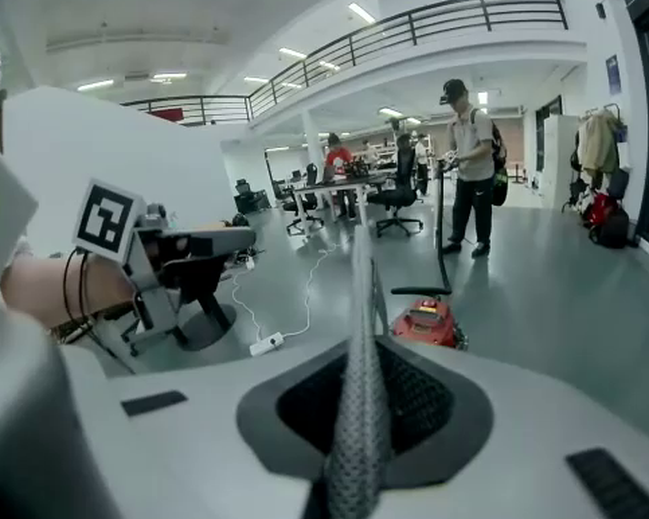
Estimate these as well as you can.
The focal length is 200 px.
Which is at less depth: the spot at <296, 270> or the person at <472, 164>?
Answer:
the person at <472, 164>
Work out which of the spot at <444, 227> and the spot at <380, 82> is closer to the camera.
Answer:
the spot at <444, 227>
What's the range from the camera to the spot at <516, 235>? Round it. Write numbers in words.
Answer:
one hundred sixty-nine centimetres
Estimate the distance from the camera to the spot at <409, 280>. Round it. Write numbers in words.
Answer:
one hundred sixty-two centimetres
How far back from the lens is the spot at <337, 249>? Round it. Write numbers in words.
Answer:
two hundred fifty-eight centimetres
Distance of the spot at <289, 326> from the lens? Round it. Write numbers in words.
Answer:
one hundred fifty-three centimetres
